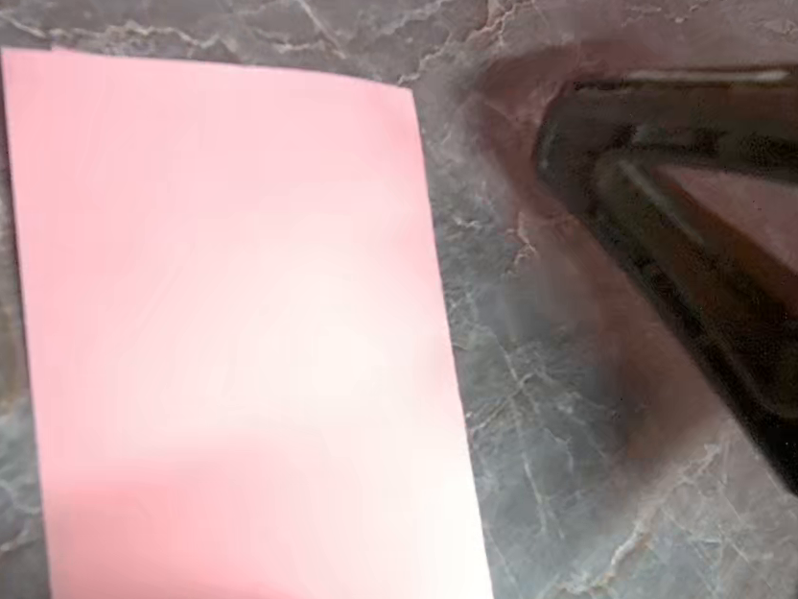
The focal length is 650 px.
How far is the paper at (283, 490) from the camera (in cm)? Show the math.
Physical size ~ 7.6 cm
Edges: (44, 515), (471, 471)
Size in pixels = sqrt((471 - 44)**2 + (515 - 471)**2) = 429 px
Distance = focal length * physical size / size in pixels = 650 * 7.6 / 429 = 11.5 cm
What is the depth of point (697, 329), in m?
0.122
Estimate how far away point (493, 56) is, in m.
0.154
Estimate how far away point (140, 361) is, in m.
0.102
